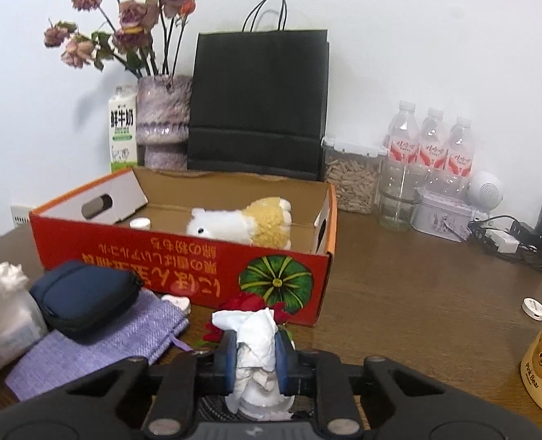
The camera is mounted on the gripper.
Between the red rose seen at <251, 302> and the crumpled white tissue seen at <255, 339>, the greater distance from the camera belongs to the red rose.
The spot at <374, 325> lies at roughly 258 mm from the camera.
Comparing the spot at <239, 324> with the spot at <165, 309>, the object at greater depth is the spot at <165, 309>.
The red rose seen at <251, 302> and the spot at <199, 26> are 656 mm apart.
